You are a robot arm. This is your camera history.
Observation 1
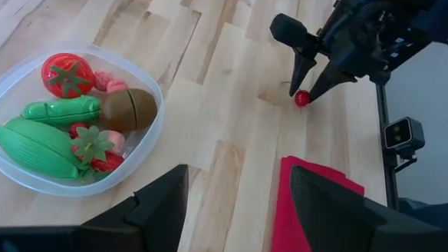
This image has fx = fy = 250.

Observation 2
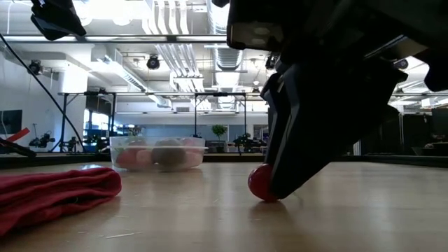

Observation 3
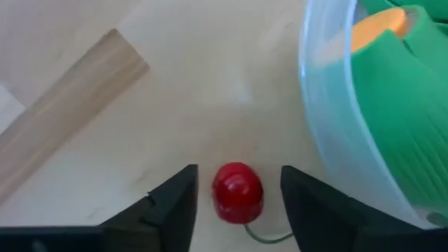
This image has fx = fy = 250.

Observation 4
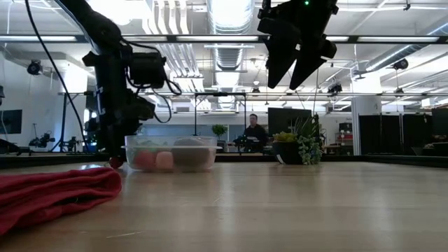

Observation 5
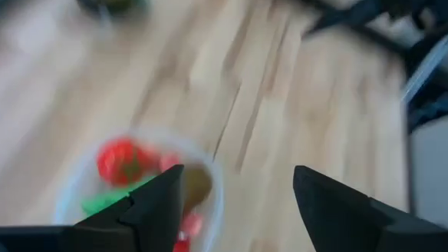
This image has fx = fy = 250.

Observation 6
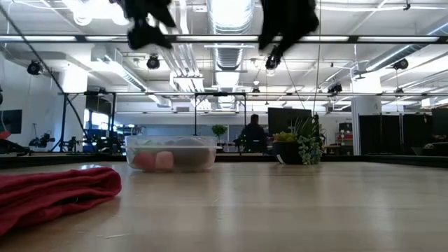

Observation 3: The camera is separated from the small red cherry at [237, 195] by 0.122 m.
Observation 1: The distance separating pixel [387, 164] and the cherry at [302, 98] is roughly 0.208 m.
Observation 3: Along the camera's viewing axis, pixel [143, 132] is 0.128 m out.
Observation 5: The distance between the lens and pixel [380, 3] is 0.204 m.
